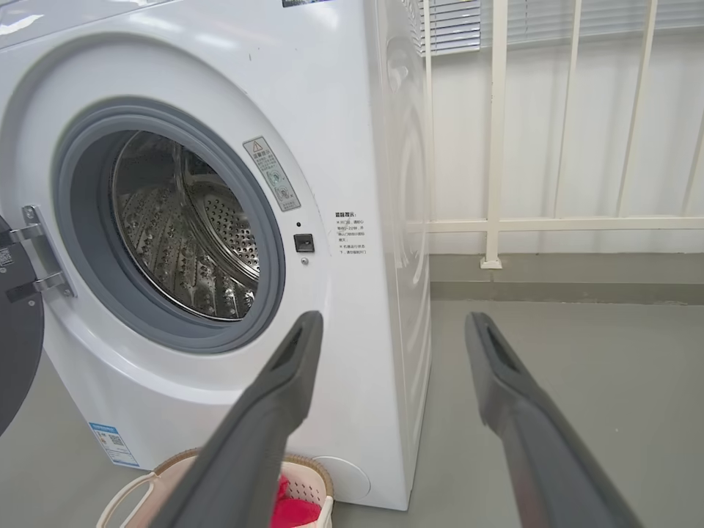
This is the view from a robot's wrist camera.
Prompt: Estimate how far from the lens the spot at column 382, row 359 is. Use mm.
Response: 451mm

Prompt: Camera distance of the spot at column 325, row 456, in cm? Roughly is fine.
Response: 55cm

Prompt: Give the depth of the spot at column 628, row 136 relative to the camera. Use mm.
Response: 1116mm

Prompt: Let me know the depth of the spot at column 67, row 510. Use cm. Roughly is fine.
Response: 68cm

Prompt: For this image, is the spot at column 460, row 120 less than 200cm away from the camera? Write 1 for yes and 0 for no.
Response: 1

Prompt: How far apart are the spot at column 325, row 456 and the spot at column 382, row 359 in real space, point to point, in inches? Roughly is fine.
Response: 9in

